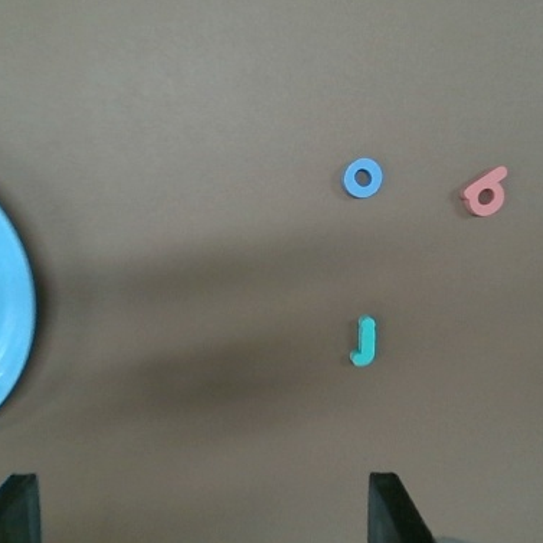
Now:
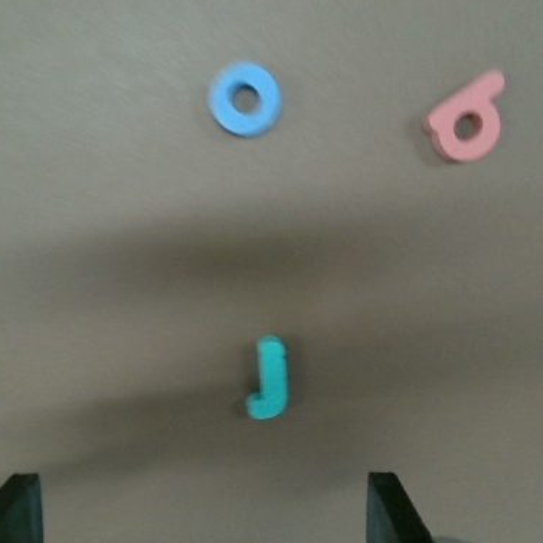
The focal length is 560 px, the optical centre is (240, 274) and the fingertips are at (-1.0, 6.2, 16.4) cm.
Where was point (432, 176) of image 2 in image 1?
[464, 223]
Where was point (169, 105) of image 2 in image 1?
[317, 178]
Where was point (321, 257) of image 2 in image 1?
[398, 269]
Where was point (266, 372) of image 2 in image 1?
[363, 337]
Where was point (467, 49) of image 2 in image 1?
[486, 152]
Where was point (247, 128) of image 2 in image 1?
[362, 194]
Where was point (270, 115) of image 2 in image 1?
[375, 187]
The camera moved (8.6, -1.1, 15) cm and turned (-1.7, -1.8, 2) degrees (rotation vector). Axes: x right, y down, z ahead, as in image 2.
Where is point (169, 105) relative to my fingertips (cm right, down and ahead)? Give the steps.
Same point in image 1: (317, 178)
Lens distortion: small
Without the rotation = (317, 178) rotated by (1.7, 1.8, -2) degrees = (332, 157)
Disparity in x = 332 - 169 = 163 px
Pixels from centre = 332 - 240 = 92 px
Depth = (focal length * move right - pixels from centre * move ahead) / disparity = (560 * 8.6 - 92 * 15) / 163 = (4816 - 1380) / 163 = 3436 / 163 = 21.1 cm
Right of the camera = (x - centre x) * depth / focal length = (169 - 240) * 21.1 / 560 = -2.7 cm
Down from the camera = (y - centre y) * depth / focal length = (105 - 274) * 21.1 / 560 = -6.4 cm
From the fingertips = (right, down, depth) - fingertips = (-2.7, -6.4, 21.1) - (-1.0, 6.2, 16.4) = (-1.7, -12.6, 4.7) cm
If I closed now, would that point be between the fingertips? no
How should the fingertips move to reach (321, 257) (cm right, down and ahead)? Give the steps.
Same point in image 1: (398, 269)
Lens distortion: small
Without the rotation = (398, 269) rotated by (1.7, 1.8, -2) degrees = (417, 246)
Disparity in x = 417 - 321 = 96 px
Pixels from centre = 417 - 240 = 177 px
Depth = (focal length * move right - pixels from centre * move ahead) / disparity = (560 * 8.6 - 177 * 15) / 96 = (4816 - 2655) / 96 = 2161 / 96 = 22.5 cm
Right of the camera = (x - centre x) * depth / focal length = (321 - 240) * 22.5 / 560 = 3.3 cm
Down from the camera = (y - centre y) * depth / focal length = (257 - 274) * 22.5 / 560 = -0.7 cm
From the fingertips = (right, down, depth) - fingertips = (3.3, -0.7, 22.5) - (-1.0, 6.2, 16.4) = (4.3, -6.9, 6.1) cm
If I closed now, would that point be between the fingertips? no
